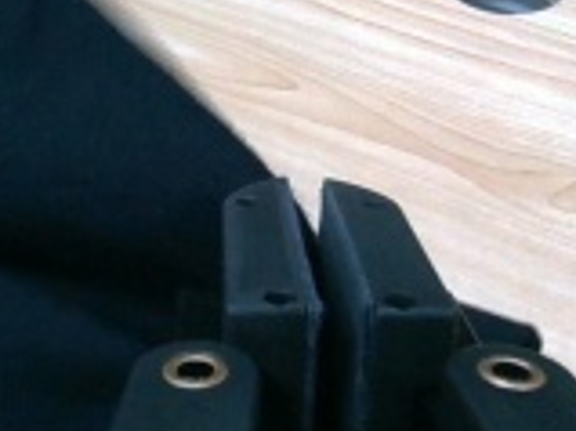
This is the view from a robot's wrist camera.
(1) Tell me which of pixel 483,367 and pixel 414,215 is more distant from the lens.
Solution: pixel 414,215
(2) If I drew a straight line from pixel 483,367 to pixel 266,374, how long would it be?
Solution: approximately 0.020 m
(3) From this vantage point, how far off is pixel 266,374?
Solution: approximately 0.077 m
